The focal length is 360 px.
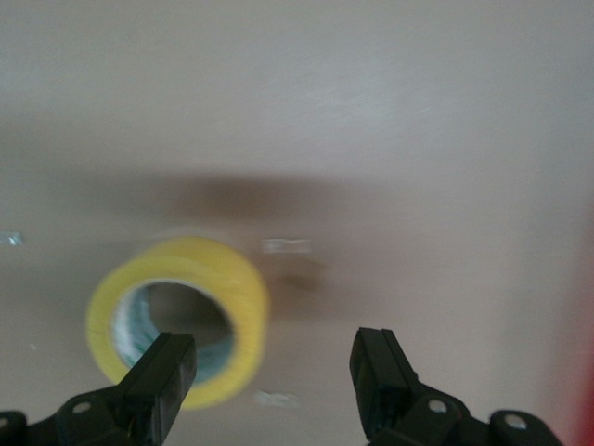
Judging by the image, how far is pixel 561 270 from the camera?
0.268 meters

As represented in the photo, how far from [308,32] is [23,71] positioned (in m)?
0.193

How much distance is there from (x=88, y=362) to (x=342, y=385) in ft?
0.675

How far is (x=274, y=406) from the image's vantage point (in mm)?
294

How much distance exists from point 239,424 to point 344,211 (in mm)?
198

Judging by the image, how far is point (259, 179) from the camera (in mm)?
255

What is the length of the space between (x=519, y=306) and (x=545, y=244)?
5.1 cm

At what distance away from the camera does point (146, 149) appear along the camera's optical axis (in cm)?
25.1

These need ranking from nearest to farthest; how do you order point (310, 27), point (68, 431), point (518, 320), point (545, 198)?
point (68, 431), point (310, 27), point (545, 198), point (518, 320)

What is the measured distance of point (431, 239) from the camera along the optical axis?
0.263 metres

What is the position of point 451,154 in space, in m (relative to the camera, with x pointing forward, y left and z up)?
(0.250, -0.107, 0.049)

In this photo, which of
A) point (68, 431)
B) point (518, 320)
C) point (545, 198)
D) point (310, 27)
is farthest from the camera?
point (518, 320)

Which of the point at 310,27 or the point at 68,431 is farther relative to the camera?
the point at 310,27

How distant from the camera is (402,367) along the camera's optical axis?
0.440 feet

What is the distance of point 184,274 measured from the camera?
0.213 metres

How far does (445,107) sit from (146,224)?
0.746 feet

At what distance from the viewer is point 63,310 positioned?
27.7 centimetres

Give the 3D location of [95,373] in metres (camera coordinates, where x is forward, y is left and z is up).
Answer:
(0.289, 0.166, -0.120)

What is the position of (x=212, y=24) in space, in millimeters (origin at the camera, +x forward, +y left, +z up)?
(234, 57, 131)

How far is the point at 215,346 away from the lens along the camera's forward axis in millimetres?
279

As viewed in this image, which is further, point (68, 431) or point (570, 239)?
point (570, 239)

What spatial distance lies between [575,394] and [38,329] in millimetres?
434

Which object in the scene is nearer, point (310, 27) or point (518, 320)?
point (310, 27)
